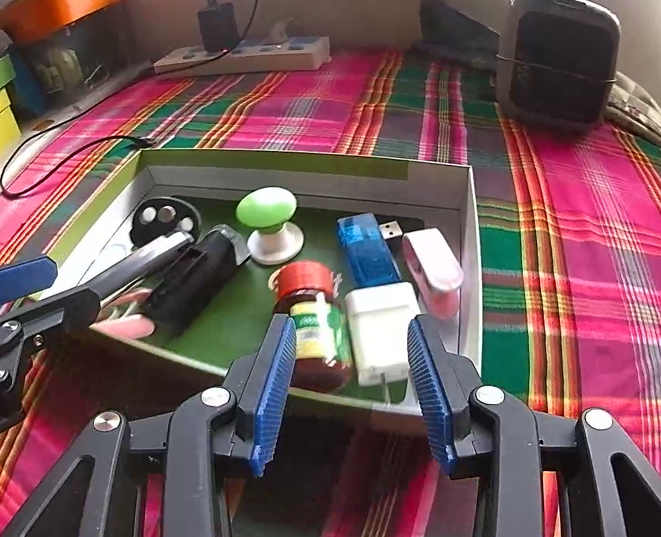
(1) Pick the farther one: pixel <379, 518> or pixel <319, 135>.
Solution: Pixel <319, 135>
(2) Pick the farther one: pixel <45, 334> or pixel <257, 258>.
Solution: Pixel <257, 258>
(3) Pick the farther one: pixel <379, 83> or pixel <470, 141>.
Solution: Pixel <379, 83>
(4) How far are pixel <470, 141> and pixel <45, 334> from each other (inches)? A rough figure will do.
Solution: 13 inches
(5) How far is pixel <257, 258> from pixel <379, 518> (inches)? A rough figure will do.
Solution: 6 inches
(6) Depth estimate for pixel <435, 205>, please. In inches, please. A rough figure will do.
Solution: 9 inches
